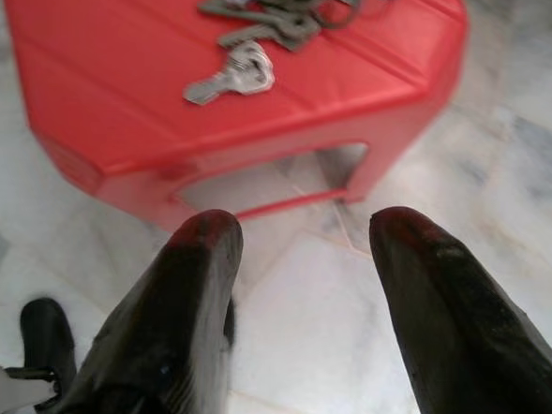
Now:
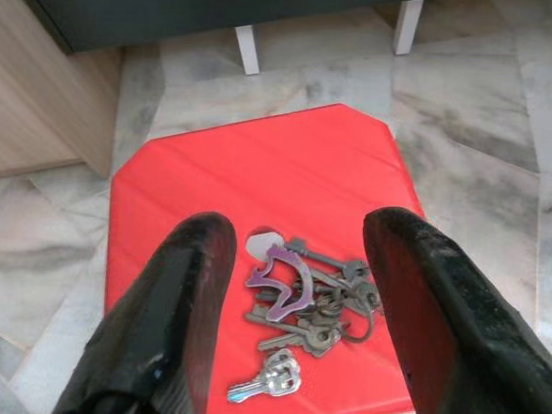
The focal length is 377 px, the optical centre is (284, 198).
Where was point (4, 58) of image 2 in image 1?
out of view
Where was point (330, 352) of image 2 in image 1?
[306, 44]
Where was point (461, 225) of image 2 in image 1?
hidden
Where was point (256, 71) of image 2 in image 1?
out of view
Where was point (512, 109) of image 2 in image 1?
out of view
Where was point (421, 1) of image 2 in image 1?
out of view
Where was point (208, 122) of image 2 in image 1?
out of view
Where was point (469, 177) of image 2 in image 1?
out of view
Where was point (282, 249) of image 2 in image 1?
out of view
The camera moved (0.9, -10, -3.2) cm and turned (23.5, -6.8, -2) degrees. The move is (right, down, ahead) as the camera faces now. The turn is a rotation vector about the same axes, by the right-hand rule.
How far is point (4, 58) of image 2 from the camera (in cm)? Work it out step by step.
In image 1: out of view, so can't triangulate
Depth by eye ≈ 61.1 cm
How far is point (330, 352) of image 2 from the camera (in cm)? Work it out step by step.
In image 1: (306, 44)
Lens distortion: small
With the camera's turn undone = (306, 44) rotated by (-23.5, 6.8, 2) degrees = (351, 207)
Disparity in y = 207 − 352 = -145 px
Pixels from centre = 207 − 198 = 9 px
Depth = (focal length × move down − pixels from centre × move ahead) ÷ disparity = (377 × (-10) − 9 × (-3.2)) ÷ (-145) = (-3770 − (-28.8)) ÷ (-145) = -3741.2 ÷ (-145) = 25.8 cm
